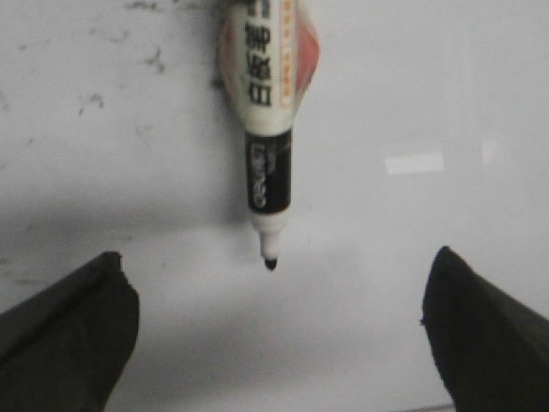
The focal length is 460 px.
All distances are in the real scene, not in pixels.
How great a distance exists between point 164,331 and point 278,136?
0.131 m

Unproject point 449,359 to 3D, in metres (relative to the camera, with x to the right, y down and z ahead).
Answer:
(0.038, 0.034, 0.102)

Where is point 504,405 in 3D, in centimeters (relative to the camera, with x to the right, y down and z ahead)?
(4.0, 3.5, 8.2)

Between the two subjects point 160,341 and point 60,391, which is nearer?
point 60,391

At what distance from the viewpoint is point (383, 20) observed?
140 mm

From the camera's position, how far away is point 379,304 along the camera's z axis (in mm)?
224

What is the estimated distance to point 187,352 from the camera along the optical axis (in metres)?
0.233

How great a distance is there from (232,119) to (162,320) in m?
0.108

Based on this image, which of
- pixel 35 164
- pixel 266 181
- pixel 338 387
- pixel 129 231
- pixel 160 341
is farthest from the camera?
pixel 338 387

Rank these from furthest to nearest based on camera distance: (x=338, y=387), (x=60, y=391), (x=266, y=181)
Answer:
(x=338, y=387) > (x=266, y=181) > (x=60, y=391)

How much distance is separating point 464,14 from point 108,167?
128 mm

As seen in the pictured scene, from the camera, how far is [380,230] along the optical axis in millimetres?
194

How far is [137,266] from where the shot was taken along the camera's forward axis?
192 millimetres

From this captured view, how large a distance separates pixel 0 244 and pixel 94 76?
8.1cm

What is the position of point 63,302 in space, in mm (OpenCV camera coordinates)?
(-38, 17, 85)

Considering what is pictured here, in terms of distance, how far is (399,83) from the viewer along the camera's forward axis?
0.154 metres

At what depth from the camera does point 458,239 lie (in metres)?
0.202

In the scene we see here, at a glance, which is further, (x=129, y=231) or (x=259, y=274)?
(x=259, y=274)

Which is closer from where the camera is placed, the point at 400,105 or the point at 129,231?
the point at 400,105

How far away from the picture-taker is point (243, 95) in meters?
0.125

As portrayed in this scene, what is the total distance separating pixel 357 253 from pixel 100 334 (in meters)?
0.128

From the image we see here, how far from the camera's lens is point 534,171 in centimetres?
18.2

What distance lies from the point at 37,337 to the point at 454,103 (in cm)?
14.4
